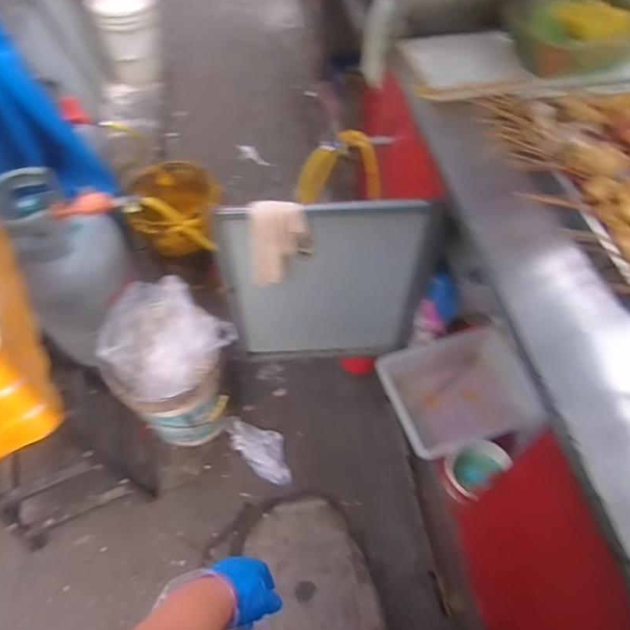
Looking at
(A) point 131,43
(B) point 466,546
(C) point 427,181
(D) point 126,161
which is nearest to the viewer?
(B) point 466,546

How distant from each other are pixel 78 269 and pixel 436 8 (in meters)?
1.096

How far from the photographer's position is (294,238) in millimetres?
966

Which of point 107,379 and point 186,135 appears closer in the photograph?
point 107,379

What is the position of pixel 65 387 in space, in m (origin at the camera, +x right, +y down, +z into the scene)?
(-0.610, 0.174, 1.172)

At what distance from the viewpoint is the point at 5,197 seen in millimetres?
1100

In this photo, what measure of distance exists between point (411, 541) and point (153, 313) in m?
0.909

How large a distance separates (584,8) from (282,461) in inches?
51.85

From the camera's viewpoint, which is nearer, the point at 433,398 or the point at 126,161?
the point at 433,398

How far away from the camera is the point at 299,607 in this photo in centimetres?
120.6

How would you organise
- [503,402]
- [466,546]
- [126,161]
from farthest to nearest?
[126,161], [503,402], [466,546]

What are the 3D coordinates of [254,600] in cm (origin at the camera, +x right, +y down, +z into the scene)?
(-6.2, 28.6, 50.3)

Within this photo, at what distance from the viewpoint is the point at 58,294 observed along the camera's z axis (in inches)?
46.19

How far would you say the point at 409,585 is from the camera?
1.231 meters

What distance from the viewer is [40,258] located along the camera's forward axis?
3.695ft

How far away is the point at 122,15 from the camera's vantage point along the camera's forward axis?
2240 mm

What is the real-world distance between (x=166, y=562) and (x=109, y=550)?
5.98 inches

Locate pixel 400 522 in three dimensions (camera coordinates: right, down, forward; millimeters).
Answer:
(223, 548, 1331)

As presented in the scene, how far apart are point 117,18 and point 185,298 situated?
180.3 centimetres

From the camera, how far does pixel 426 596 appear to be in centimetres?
121.5

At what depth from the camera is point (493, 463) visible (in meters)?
1.149

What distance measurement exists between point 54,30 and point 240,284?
1.788m
